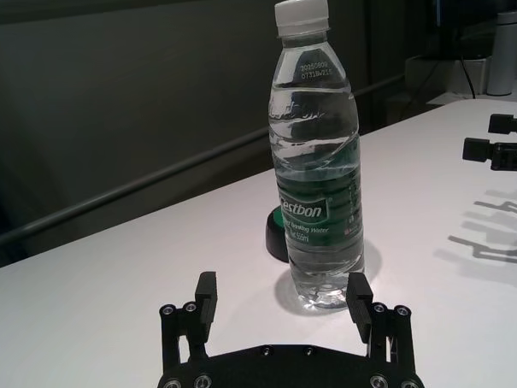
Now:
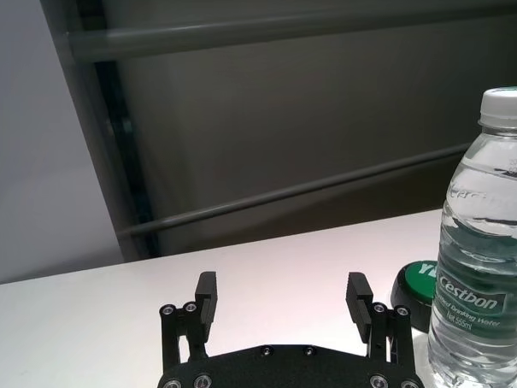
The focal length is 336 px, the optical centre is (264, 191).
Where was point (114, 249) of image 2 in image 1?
out of view
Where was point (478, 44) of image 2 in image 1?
hidden
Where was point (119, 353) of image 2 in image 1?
out of view
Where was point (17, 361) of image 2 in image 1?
out of view
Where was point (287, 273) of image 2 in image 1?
[165, 243]
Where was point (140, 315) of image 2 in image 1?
out of view
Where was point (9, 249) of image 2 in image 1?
out of view
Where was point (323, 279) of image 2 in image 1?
[201, 240]
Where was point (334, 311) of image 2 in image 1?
[213, 265]
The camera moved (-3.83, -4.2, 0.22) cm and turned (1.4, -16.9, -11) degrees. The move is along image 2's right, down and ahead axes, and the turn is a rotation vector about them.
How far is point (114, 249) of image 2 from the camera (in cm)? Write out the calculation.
Match in image 1: out of view, so can't triangulate
Depth by eye ≈ 50.9 cm
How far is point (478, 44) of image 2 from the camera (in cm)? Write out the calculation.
Match in image 1: hidden, so can't triangulate
Depth by eye ≈ 82.5 cm
